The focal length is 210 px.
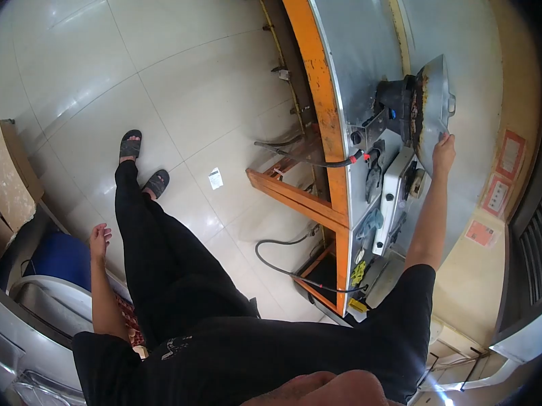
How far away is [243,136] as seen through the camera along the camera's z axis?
1.338 meters

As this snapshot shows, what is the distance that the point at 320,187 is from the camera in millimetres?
2063

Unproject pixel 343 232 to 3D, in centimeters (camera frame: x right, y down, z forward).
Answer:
(36.0, 14.6, 99.4)

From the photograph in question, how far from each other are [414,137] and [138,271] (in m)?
0.992

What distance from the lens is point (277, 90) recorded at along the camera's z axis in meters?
1.352

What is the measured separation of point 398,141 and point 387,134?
19.9cm

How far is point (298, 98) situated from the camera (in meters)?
1.495

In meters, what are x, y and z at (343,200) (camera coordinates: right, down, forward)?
(0.304, -0.010, 0.846)

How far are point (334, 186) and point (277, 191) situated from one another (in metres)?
0.460

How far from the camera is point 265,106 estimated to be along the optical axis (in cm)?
135.3

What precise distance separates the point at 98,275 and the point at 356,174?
2.992ft

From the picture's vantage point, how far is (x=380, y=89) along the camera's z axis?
74.6 cm

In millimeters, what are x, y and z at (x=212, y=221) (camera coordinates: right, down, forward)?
(-404, 131, 1405)

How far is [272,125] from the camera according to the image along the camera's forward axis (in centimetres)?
143.3

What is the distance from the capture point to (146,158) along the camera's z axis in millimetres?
955

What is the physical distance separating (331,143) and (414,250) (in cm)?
46.6

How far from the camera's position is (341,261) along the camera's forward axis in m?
1.168
